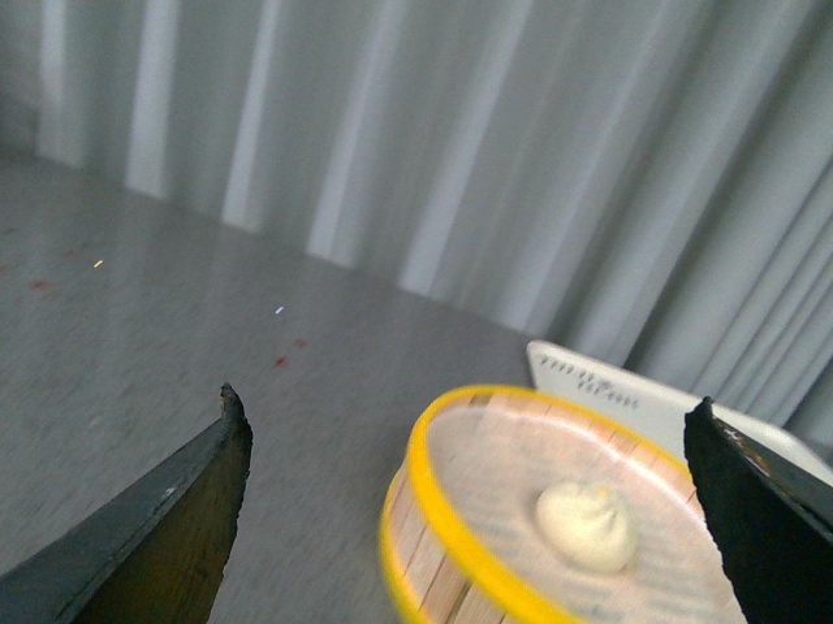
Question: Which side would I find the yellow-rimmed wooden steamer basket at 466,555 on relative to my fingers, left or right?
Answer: right

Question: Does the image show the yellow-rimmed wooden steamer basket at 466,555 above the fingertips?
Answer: no

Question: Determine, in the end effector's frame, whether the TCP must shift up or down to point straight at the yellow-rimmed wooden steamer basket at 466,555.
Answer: down

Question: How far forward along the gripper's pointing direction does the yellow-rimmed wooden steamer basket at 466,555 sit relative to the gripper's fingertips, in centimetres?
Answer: around 6.3 centimetres

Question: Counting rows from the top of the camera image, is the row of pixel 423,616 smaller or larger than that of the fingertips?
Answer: larger

